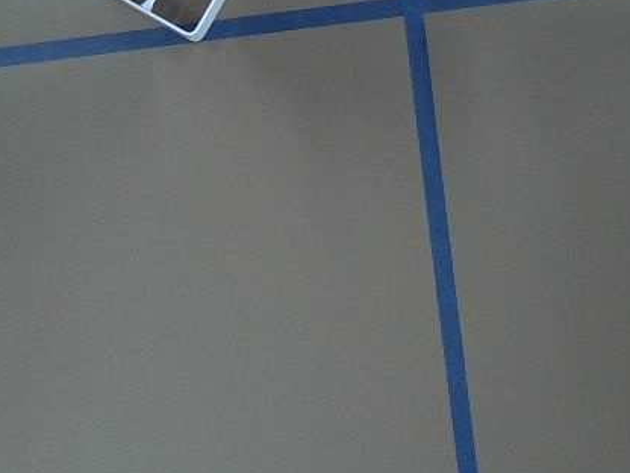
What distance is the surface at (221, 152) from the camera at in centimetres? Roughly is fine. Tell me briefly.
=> The surface at (221, 152) sits 36cm from the camera.
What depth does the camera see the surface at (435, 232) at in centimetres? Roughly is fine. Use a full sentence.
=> The surface at (435, 232) has a depth from the camera of 36cm.
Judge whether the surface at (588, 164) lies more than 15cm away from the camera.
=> Yes
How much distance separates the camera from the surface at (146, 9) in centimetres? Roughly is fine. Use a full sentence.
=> Seen from the camera, the surface at (146, 9) lies at a depth of 35cm.
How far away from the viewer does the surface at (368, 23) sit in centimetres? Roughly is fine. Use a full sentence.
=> The distance between the camera and the surface at (368, 23) comes out to 35cm.
